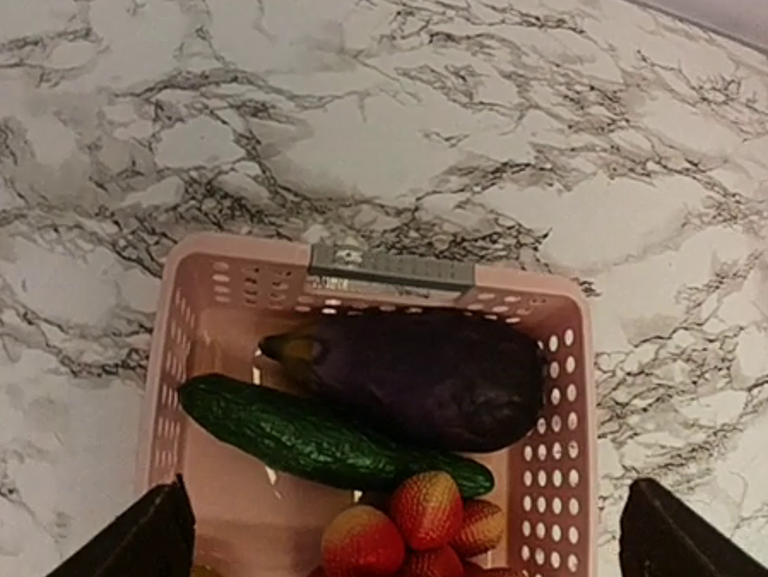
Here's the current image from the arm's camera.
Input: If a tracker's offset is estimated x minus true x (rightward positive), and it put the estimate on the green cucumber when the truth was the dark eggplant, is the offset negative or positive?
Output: negative
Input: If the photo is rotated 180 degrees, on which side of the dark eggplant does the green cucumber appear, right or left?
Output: right
